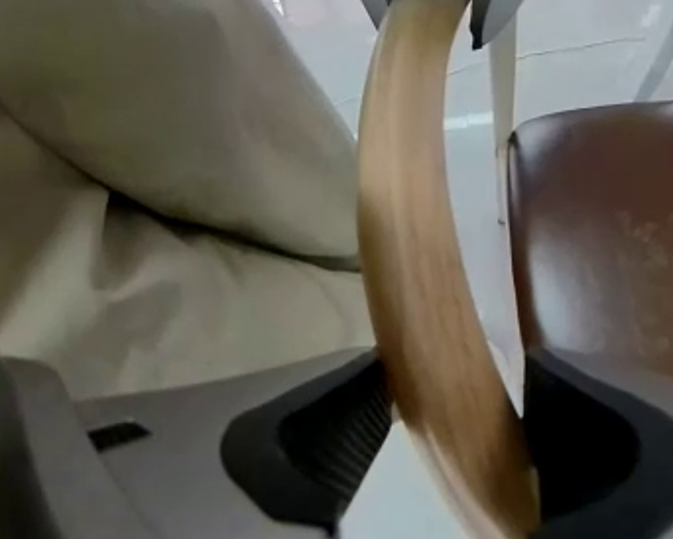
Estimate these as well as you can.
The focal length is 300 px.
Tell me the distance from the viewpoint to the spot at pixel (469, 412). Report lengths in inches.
3.0

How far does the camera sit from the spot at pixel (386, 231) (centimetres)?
9.1

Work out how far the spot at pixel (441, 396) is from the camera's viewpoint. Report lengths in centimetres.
8.0

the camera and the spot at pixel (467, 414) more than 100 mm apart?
No.

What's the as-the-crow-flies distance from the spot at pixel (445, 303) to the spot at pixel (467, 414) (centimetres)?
3.2

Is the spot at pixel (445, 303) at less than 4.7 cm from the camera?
No.

